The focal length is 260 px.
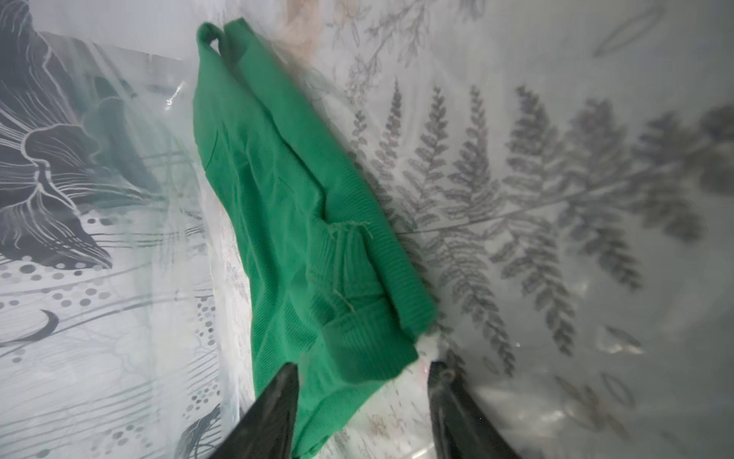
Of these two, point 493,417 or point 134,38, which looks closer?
point 493,417

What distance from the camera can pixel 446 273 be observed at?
8.7cm

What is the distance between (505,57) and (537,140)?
0.85 inches

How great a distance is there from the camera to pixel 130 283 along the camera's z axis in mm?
538

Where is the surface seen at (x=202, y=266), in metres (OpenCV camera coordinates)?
(-0.387, 0.083, 0.618)

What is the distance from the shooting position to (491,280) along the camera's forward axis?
76 mm

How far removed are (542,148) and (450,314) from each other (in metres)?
0.054

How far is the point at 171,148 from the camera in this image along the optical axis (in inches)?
21.47

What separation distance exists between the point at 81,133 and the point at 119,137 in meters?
0.049

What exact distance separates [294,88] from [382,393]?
15.4 cm

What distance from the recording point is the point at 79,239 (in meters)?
0.479

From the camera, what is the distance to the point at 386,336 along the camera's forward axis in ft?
0.302

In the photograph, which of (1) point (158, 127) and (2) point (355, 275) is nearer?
(2) point (355, 275)

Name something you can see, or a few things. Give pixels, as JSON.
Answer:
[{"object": "plain green shirt", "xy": [301, 223]}]

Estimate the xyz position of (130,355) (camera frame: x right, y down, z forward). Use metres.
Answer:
(-0.507, 0.256, 0.559)

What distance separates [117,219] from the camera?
509 millimetres

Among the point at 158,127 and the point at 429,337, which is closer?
the point at 429,337

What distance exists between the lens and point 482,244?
76mm
